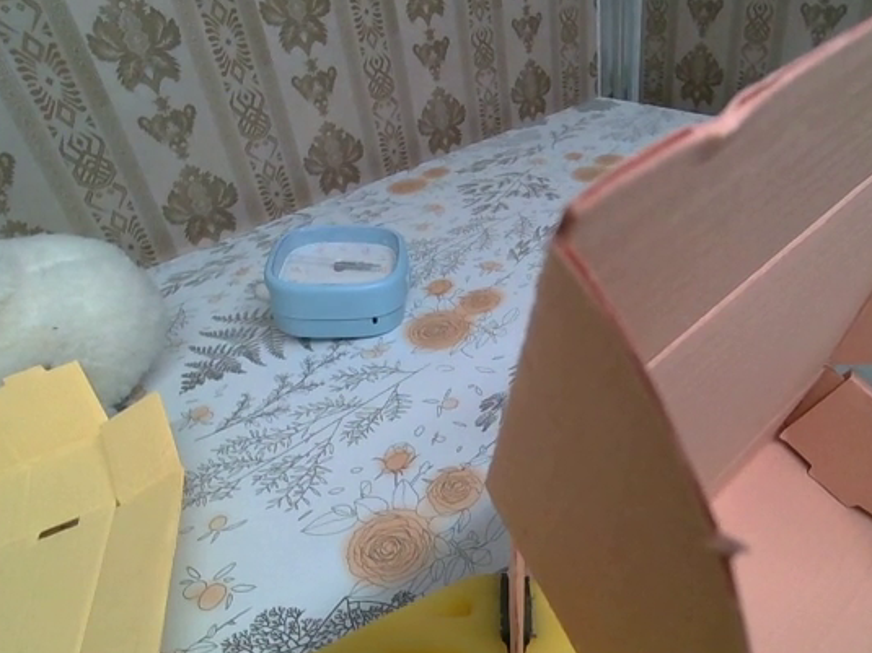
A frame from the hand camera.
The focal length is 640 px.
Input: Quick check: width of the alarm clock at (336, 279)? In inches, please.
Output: ~3.5in
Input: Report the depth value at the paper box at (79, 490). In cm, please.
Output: ~30.3cm
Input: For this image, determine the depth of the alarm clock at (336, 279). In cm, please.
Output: ~41.7cm
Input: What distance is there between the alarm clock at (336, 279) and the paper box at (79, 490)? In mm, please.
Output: ~191mm
